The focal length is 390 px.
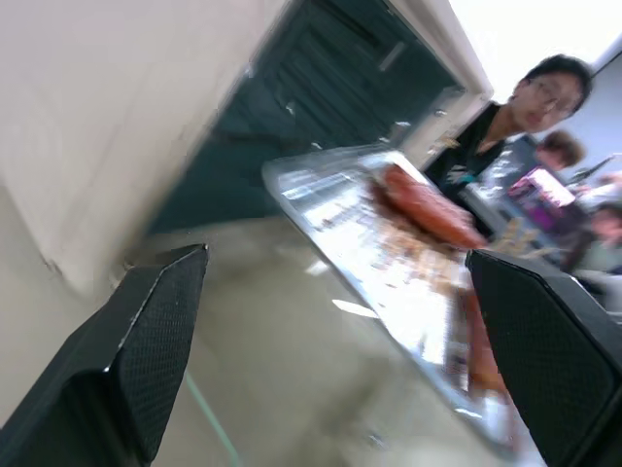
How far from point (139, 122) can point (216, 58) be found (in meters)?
0.041

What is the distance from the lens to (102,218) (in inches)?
6.62

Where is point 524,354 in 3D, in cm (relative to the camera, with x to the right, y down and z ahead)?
(4.3, 2.4, 7.7)

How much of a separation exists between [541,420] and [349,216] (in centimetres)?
18.4

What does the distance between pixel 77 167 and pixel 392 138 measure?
1.103 feet

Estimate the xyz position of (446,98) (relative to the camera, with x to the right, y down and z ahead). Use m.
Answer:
(0.142, -0.142, 0.399)

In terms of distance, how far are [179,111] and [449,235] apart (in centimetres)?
21.0

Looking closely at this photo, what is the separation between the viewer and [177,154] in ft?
0.470

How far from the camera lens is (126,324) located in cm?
6.3

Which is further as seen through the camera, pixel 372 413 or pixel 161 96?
pixel 372 413

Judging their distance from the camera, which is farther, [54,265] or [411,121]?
[411,121]

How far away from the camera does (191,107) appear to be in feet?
0.441

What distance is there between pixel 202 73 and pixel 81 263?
113 millimetres

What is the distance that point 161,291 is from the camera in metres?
0.074

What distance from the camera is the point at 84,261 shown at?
181 millimetres

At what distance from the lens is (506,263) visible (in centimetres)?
8.7

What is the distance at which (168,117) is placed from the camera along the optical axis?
13.8cm

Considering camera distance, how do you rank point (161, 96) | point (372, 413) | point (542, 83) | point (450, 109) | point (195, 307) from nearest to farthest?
1. point (195, 307)
2. point (161, 96)
3. point (372, 413)
4. point (450, 109)
5. point (542, 83)

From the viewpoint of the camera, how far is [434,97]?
1.318 feet

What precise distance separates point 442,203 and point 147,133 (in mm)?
223

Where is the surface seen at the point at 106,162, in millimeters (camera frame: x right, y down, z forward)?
(-84, -30, 156)

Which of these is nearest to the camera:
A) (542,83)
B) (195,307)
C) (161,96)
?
(195,307)

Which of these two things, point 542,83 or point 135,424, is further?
point 542,83
